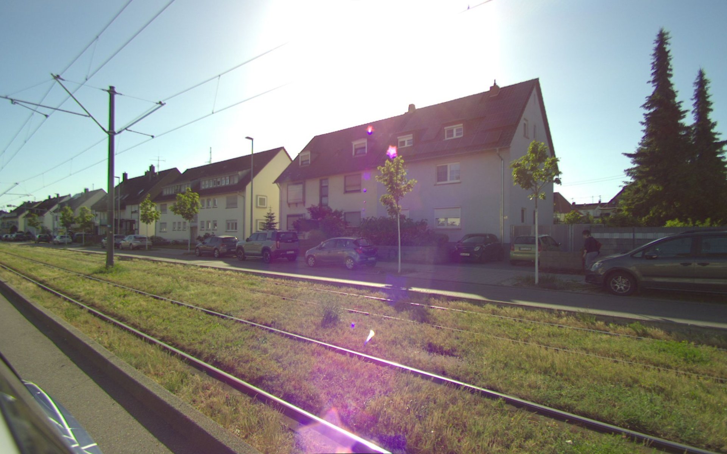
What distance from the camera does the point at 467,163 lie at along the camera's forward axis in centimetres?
2377

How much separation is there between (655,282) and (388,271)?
29.3ft

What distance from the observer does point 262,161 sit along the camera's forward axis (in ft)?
145

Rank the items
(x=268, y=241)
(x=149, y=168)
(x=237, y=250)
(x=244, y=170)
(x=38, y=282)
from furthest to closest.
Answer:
(x=149, y=168) → (x=244, y=170) → (x=237, y=250) → (x=268, y=241) → (x=38, y=282)

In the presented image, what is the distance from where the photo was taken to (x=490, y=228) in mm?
22755

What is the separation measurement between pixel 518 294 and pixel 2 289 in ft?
44.2

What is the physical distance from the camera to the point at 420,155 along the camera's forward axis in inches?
1006

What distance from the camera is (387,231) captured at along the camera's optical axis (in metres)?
22.2

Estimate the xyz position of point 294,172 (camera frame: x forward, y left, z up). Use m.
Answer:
(35.53, 5.95, 4.87)

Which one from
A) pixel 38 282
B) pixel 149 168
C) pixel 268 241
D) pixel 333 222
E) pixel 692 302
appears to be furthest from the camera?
pixel 149 168

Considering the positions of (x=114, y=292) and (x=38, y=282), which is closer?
(x=114, y=292)

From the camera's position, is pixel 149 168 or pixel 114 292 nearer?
pixel 114 292

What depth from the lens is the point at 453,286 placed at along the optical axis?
37.2 ft

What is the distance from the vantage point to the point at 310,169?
112ft

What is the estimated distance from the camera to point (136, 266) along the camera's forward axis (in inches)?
669

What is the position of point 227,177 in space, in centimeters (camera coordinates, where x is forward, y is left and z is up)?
(4381, 1513, 547)

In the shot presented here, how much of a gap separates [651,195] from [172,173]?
64915 millimetres

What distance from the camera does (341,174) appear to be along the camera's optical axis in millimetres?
31099

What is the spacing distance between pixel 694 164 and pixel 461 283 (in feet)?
61.2

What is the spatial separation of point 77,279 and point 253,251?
10239 millimetres

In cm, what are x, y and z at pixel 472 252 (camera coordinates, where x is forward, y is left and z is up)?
(1889, -575, -133)

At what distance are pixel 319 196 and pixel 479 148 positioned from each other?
14876mm
